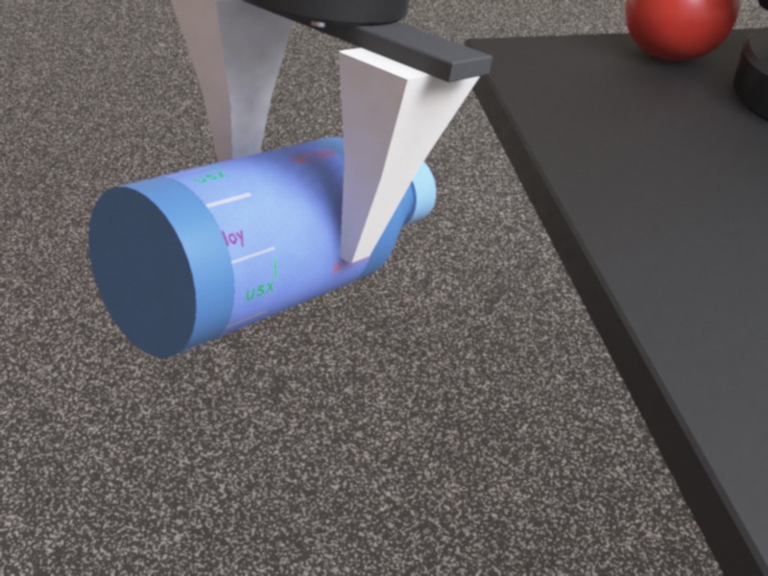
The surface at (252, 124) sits 34 cm from the camera.
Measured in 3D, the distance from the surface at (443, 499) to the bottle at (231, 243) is 132 cm.
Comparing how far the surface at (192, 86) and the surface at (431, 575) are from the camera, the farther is the surface at (192, 86).
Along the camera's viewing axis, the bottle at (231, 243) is 28 cm out.
